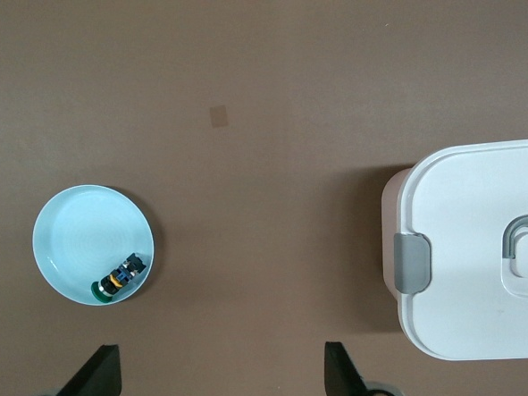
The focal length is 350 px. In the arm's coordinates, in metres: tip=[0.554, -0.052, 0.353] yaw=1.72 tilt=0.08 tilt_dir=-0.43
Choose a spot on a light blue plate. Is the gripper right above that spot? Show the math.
Light blue plate: pixel (89, 227)
Spot straight below the gripper: (250, 223)
Error right in the image ≈ -0.249 m
Error up in the image ≈ -0.004 m
Image right, in the arm's axes = (cos(yaw), sin(yaw)) = (cos(1.72), sin(1.72)) = (-0.149, 0.989)
Image up, in the arm's axes = (-sin(yaw), cos(yaw)) = (-0.989, -0.149)
Move = error right · image right + error up · image up = -0.249 · (-0.149, 0.989) + (-0.004) · (-0.989, -0.149) = (0.041, -0.246) m
Goal = tip + move = (0.554, -0.052) + (0.041, -0.246) = (0.595, -0.298) m
Distance to move = √(0.041² + (-0.246)²) = 0.249 m
Lined up (within 0.02 m)? 0.249 ≥ 0.02, so no
